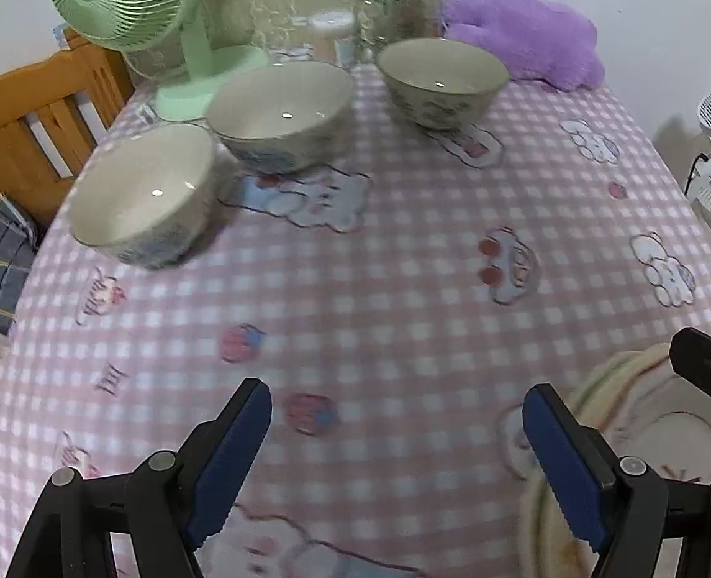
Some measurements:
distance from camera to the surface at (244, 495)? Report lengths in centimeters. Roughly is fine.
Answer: 20
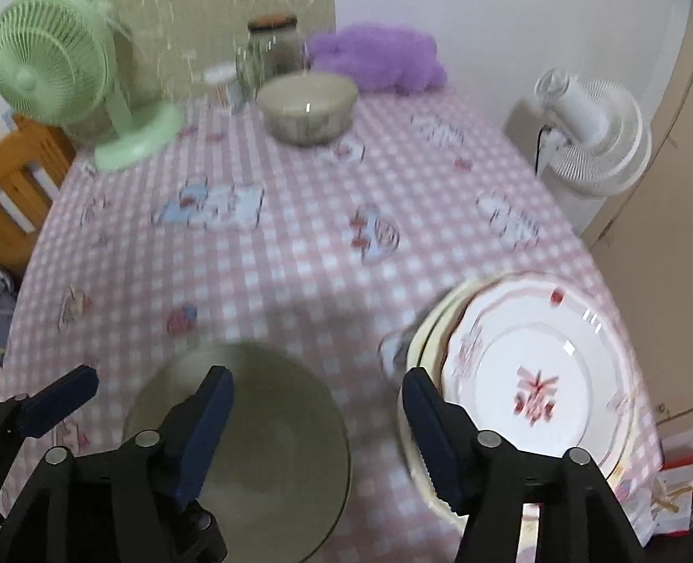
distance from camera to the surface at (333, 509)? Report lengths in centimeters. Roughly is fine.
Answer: 13
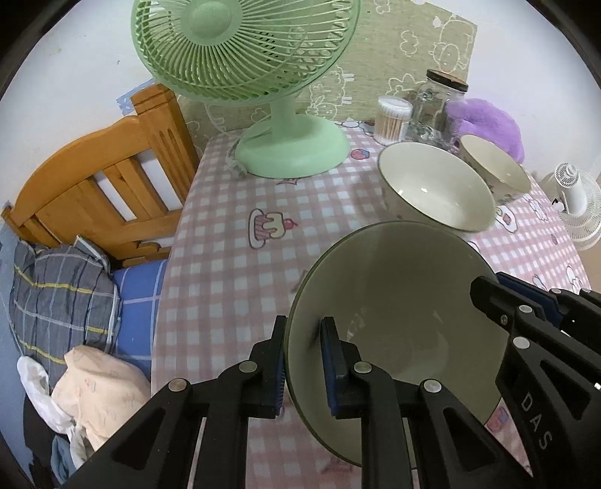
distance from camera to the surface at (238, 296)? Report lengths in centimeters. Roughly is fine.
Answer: 20
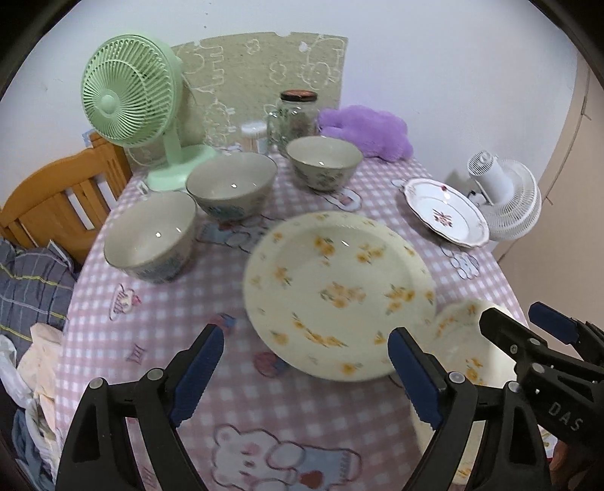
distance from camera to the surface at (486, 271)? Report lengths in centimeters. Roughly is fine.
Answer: 29
